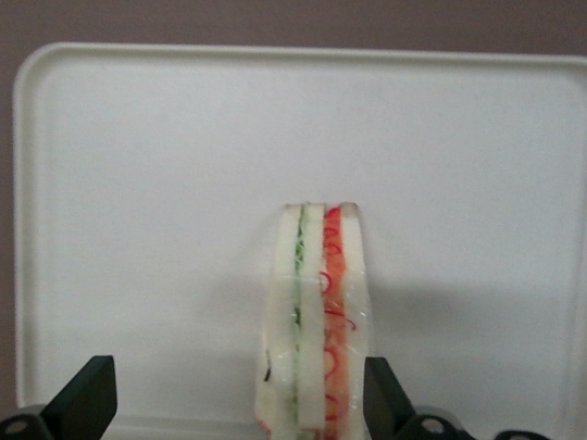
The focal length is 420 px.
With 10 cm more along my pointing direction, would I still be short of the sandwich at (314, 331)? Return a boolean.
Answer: False
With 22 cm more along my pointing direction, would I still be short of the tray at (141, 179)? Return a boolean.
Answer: False
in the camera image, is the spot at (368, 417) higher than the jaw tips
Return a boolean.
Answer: False.
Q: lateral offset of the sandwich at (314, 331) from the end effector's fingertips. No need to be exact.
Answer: 0.03 m to the right.
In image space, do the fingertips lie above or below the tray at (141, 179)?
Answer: Below.
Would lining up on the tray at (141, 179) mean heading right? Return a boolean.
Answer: False
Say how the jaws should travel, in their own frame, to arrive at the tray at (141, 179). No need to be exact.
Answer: 0.07 m to the left, then 0.06 m up, then 0.13 m forward.
